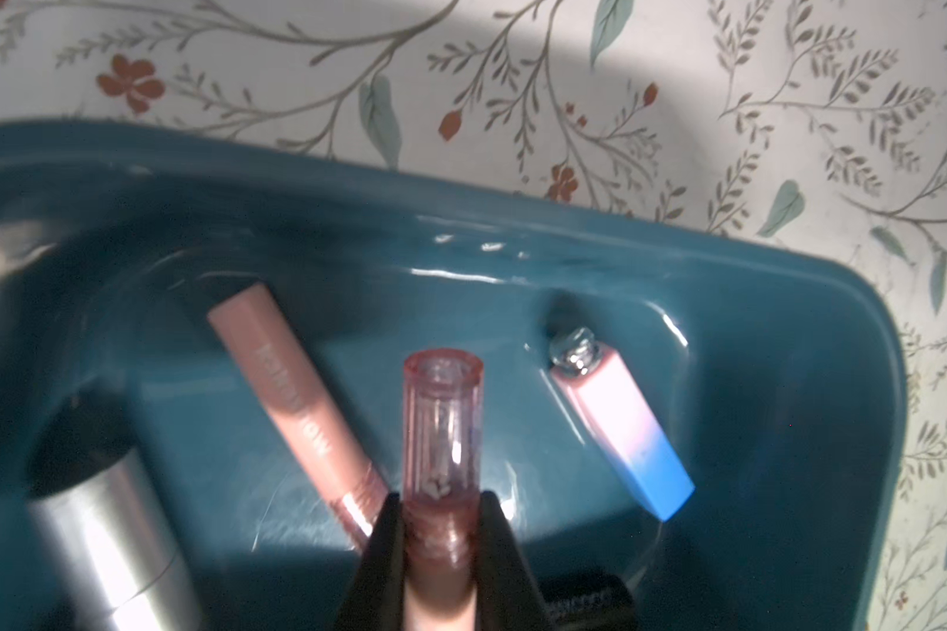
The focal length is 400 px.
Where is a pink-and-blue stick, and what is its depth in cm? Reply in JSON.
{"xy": [621, 430], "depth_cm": 13.6}
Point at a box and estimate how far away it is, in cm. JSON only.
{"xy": [788, 375], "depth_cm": 12.7}
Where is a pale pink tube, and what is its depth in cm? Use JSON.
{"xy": [294, 407], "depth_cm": 11.2}
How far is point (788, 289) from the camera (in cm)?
10.4
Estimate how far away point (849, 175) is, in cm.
19.0
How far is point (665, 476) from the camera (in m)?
0.14
